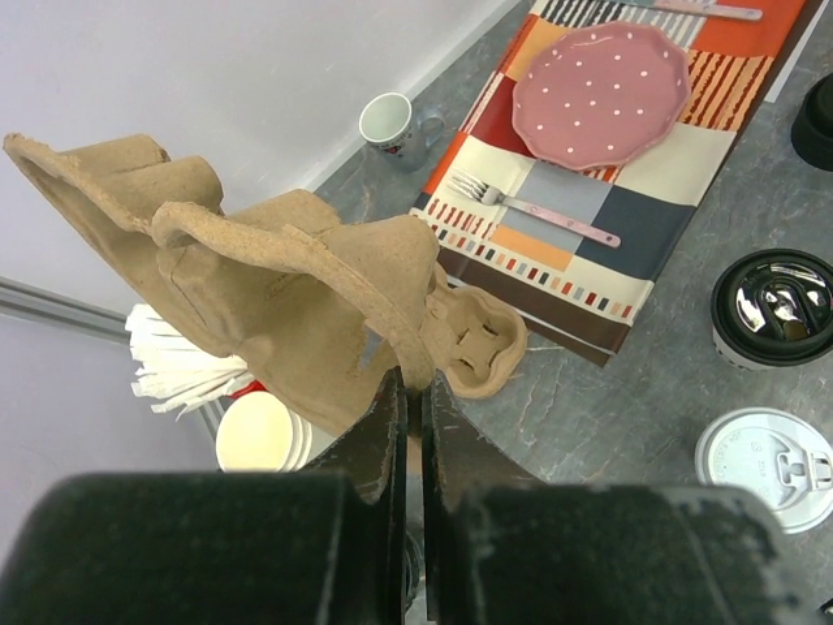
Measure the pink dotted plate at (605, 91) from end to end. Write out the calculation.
Real span ≈ 19.4 cm
Endpoints: (527, 145), (675, 46)
Span in pixels = √((675 − 527)² + (145 − 46)²) = 178 px
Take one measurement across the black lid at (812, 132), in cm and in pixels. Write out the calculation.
Real span ≈ 7.1 cm
Endpoints: (812, 87), (812, 164)
Span in pixels = 164 − 87 = 77 px
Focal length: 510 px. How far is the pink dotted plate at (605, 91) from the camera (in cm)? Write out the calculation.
Distance from the camera = focal length × real span ÷ span in pixels = 510 × 19.4 ÷ 178 = 55.6 cm
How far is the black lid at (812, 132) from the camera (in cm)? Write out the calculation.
Distance from the camera = focal length × real span ÷ span in pixels = 510 × 7.1 ÷ 77 = 47.0 cm
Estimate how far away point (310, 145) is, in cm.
71.6
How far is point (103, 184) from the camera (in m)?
0.166
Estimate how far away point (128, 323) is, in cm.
48.5
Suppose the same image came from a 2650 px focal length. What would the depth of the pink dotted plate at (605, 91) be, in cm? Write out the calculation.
Distance from the camera = focal length × real span ÷ span in pixels = 2650 × 19.4 ÷ 178 = 288.8 cm
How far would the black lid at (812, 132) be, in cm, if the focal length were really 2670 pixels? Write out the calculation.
Distance from the camera = focal length × real span ÷ span in pixels = 2670 × 7.1 ÷ 77 = 246.2 cm
